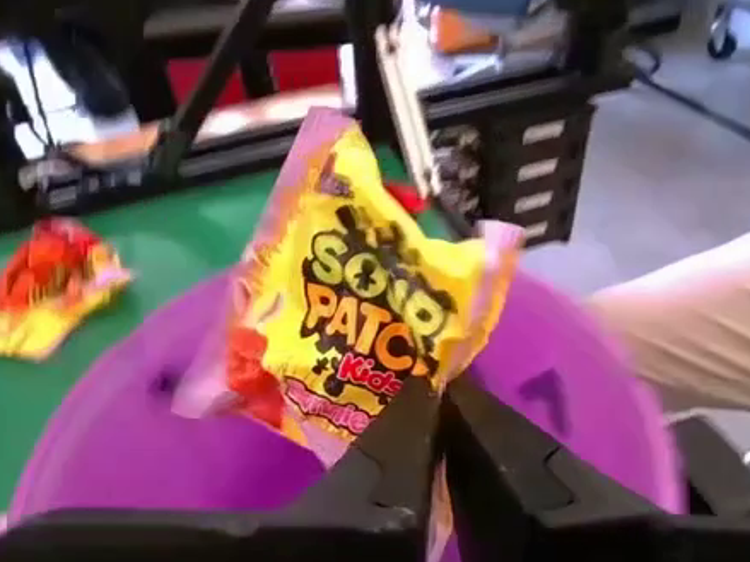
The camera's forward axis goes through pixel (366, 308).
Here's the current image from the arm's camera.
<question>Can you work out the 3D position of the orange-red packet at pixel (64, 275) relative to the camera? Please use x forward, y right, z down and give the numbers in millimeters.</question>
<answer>(408, -225, -23)</answer>
